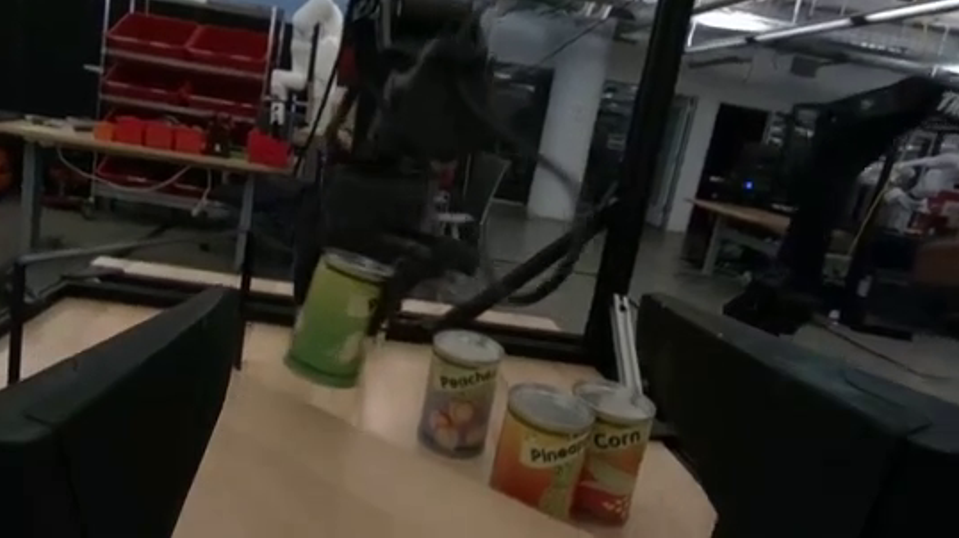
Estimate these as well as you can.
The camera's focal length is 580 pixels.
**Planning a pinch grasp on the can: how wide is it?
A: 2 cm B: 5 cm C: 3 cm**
B

